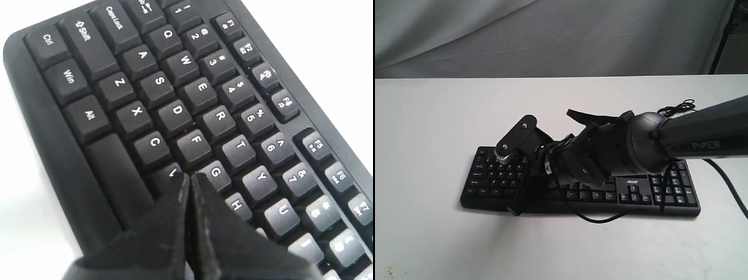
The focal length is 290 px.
1. Estimate the sideways and vertical offset of the keyboard near x=175, y=111 from the gripper's line of sight. Answer in a sentence.
Along its own axes, the gripper should go toward the keyboard near x=175, y=111 by 0.7 centimetres to the left and 2.9 centimetres up.
2. Along the approach direction, how far is the keyboard near x=175, y=111 past the fingertips? Answer in a sentence.
For the fingertips to be even with the keyboard near x=175, y=111, the arm must advance 4.6 centimetres.
